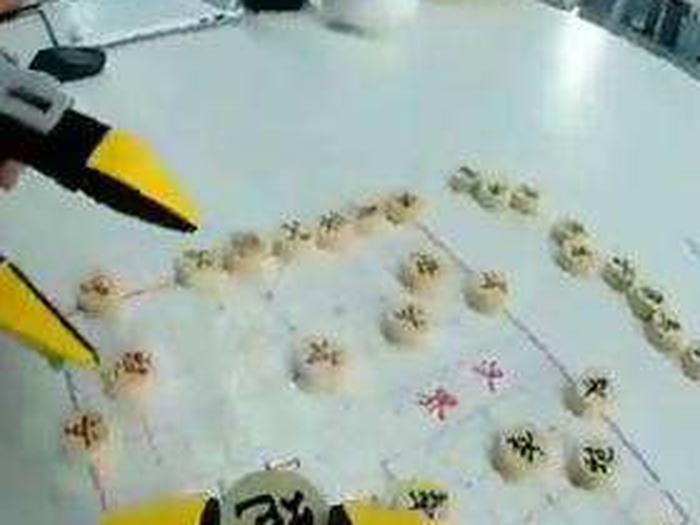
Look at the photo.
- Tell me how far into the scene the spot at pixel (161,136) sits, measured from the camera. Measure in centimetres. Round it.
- 43 centimetres
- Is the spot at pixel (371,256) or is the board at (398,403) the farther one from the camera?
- the spot at pixel (371,256)
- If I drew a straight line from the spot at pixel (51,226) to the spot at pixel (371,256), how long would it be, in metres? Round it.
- 0.22 metres
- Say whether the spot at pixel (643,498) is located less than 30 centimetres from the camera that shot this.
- yes
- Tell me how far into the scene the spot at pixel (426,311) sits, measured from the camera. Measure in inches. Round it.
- 12 inches
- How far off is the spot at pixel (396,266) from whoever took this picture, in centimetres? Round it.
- 33 centimetres
